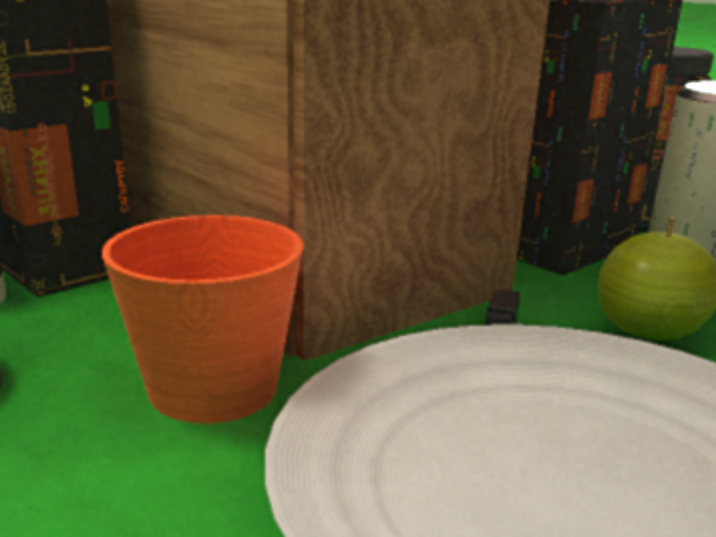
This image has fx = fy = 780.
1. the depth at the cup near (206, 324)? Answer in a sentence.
The range from the camera to the cup near (206, 324) is 0.321 metres.
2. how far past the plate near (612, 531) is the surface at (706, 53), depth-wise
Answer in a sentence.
From the camera, the surface at (706, 53) is more distant than the plate near (612, 531) by 0.308 metres.
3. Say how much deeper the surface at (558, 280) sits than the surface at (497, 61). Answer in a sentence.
The distance from the camera to the surface at (558, 280) minus the distance to the surface at (497, 61) comes out to 0.095 metres.
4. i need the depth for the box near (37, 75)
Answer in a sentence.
Along the camera's viewing axis, the box near (37, 75) is 0.441 metres out.
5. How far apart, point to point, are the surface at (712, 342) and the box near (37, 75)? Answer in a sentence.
Measured point to point, the surface at (712, 342) and the box near (37, 75) are 0.408 metres apart.
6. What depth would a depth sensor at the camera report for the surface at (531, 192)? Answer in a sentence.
The surface at (531, 192) lies at roughly 0.538 metres from the camera.
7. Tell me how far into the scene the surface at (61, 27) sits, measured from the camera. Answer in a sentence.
The picture puts the surface at (61, 27) at a depth of 0.444 metres.
